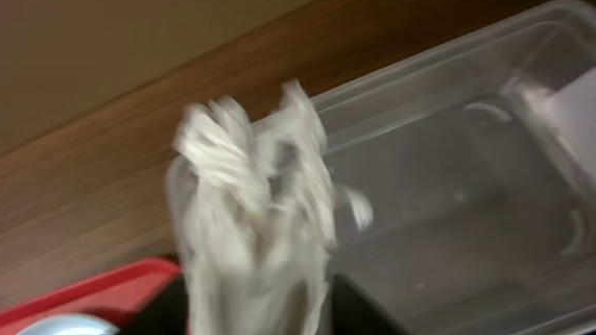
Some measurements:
tool-frame move to the red tray at 110,295 = left 14 cm, down 18 cm, forward 17 cm
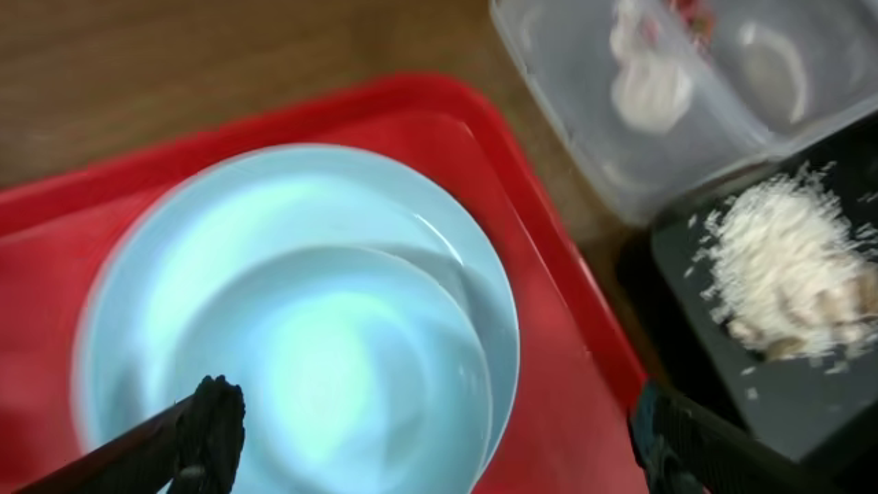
tool-frame move to the red tray at 416,118 = left 1 cm, up 3 cm, forward 19 cm
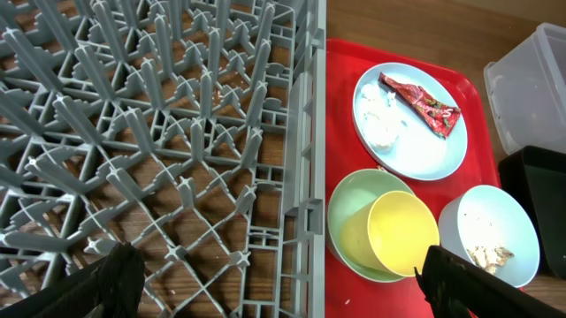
tool-frame move to the red tray at 358,297 = right 8 cm, down 20 cm, forward 15 cm
